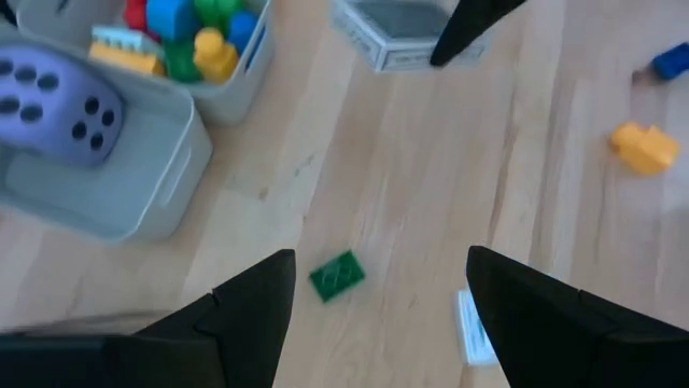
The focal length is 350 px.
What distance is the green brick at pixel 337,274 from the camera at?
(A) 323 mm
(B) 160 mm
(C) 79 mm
A
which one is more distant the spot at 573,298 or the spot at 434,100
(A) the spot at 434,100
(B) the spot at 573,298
A
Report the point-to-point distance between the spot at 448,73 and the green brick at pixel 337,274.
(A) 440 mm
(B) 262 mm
B
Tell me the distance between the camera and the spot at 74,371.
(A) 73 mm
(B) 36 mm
B
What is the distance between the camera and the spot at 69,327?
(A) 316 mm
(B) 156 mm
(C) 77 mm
A
